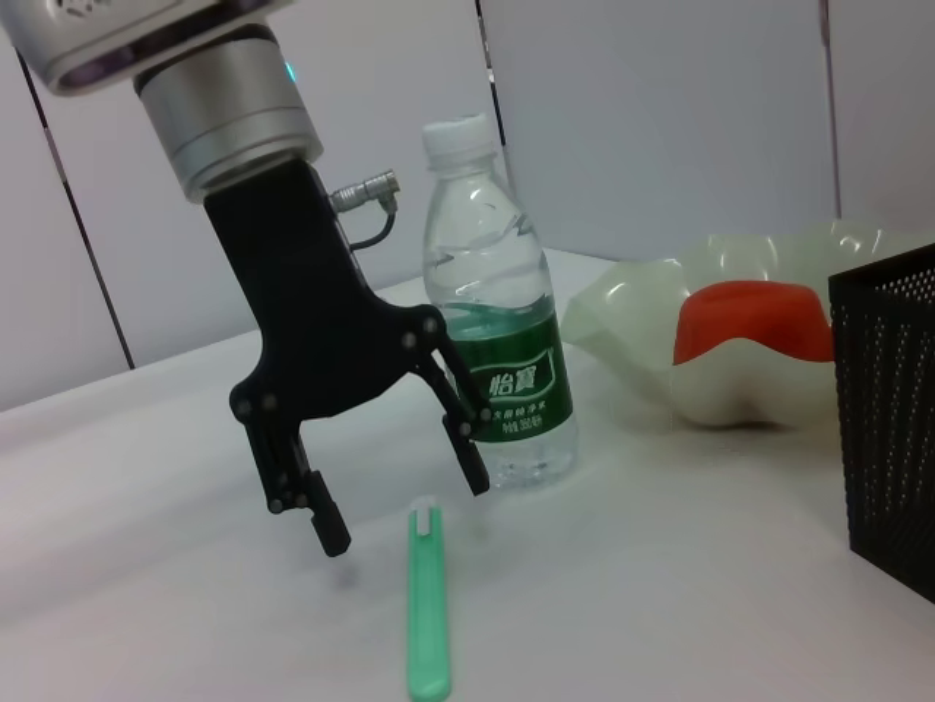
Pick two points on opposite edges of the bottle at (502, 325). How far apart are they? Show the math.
Physical size ≈ 17.9 cm
Edge pixels: (436, 124), (554, 480)
Size in the image = √((554 − 436)² + (480 − 124)²) = 375 px
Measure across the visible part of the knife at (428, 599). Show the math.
Physical size ≈ 1.6 cm
Edge pixels: (406, 599), (446, 599)
Size in the image = 446 − 406 = 40 px
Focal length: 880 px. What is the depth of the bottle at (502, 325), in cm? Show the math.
Distance = focal length × physical size / size in the image = 880 × 17.9 / 375 = 42.0 cm
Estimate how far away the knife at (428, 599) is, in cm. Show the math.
Distance = focal length × physical size / size in the image = 880 × 1.6 / 40 = 35.2 cm
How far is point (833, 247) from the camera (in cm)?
55.1
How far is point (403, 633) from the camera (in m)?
0.348
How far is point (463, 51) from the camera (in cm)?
85.0
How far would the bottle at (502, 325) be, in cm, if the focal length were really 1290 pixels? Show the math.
Distance = focal length × physical size / size in the image = 1290 × 17.9 / 375 = 61.6 cm
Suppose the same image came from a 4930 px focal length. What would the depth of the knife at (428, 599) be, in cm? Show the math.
Distance = focal length × physical size / size in the image = 4930 × 1.6 / 40 = 197.2 cm
